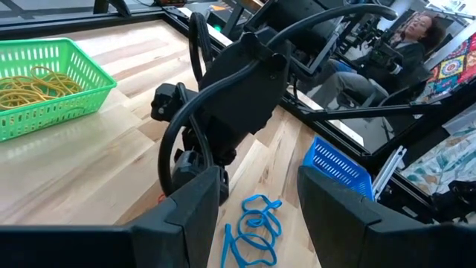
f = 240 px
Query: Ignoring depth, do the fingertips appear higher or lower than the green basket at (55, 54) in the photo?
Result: lower
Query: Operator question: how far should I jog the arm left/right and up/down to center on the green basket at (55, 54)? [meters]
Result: 0.284 m left, 0.048 m up
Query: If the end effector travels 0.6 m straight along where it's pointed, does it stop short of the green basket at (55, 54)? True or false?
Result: false
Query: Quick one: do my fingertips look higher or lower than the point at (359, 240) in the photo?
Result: higher
